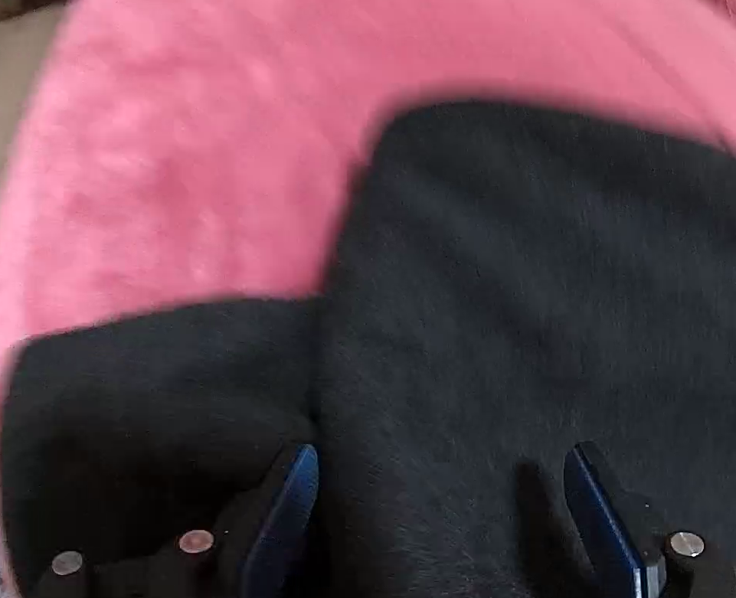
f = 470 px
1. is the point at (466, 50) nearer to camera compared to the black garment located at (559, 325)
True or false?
False.
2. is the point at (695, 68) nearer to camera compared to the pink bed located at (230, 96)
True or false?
False.
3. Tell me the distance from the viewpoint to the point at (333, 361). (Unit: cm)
The point at (333, 361) lies at roughly 12.6cm from the camera.
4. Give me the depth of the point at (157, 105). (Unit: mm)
Seen from the camera, the point at (157, 105) lies at a depth of 197mm.
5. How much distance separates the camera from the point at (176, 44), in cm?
From where the picture was taken, the point at (176, 44) is about 22.1cm away.
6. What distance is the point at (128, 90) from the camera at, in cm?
Measured from the camera, the point at (128, 90) is 19.9cm away.
